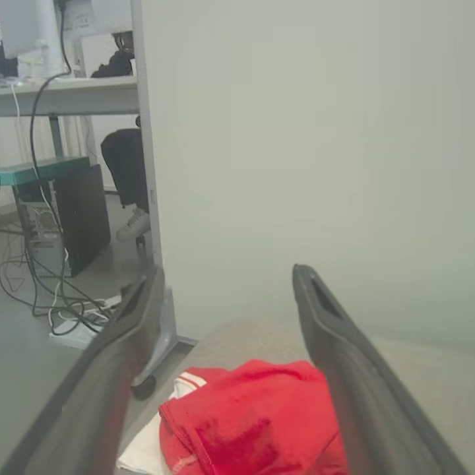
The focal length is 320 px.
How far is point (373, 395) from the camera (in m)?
0.062
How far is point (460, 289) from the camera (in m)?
0.639
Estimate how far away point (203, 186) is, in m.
0.754
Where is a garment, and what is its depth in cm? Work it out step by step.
Pixel: (123, 140)
Edges: (120, 130), (128, 205)
Size in the image = √((128 − 120)² + (205 − 130)²) = 75 px
True size ≈ 34.4 cm
Depth = focal length × true size / size in the image = 320 × 34.4 / 75 = 146.8 cm
